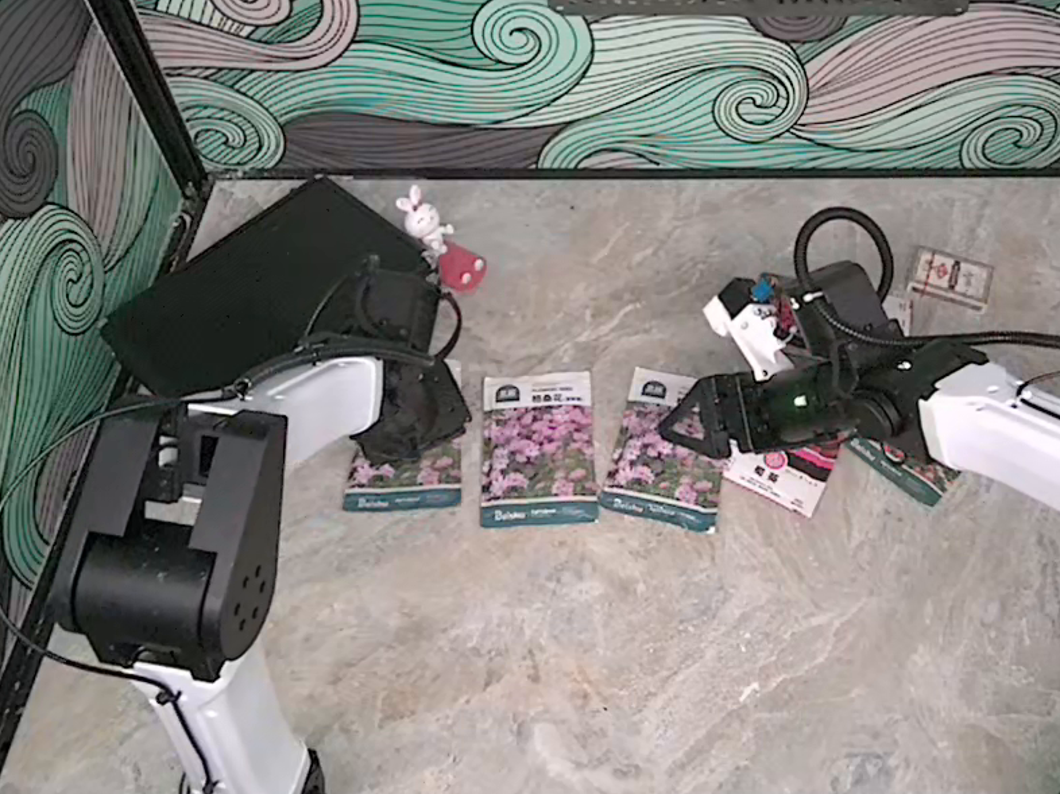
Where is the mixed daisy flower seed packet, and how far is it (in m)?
(920, 480), 0.958 m
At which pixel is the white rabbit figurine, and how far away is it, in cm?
(422, 221), 108.8 cm
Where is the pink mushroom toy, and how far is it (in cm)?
(464, 270), 111.7 cm
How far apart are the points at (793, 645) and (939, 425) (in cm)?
33.1
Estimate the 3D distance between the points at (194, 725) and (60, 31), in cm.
74.3
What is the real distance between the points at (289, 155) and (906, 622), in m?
0.901
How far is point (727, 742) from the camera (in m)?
0.815
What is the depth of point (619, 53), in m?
1.138
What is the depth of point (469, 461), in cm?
98.4
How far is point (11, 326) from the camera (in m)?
0.912
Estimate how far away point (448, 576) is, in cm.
90.5
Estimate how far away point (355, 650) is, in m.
0.860
